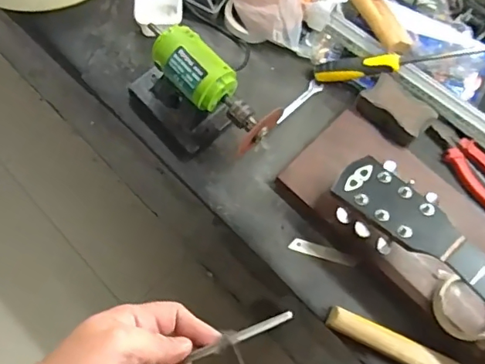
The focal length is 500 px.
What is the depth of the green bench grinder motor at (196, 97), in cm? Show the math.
Edge pixels: (149, 25), (269, 132)
Actual size ≈ 23.6 cm
Apparent size = sqrt((269 - 149)^2 + (132 - 25)^2) = 161 px
Depth = focal length * actual size / apparent size = 500 * 23.6 / 161 = 73.3 cm
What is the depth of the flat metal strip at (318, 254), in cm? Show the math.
Edge pixels: (289, 243), (357, 262)
Actual size ≈ 10.2 cm
Apparent size = sqrt((357 - 289)^2 + (262 - 243)^2) = 71 px
Depth = focal length * actual size / apparent size = 500 * 10.2 / 71 = 71.8 cm
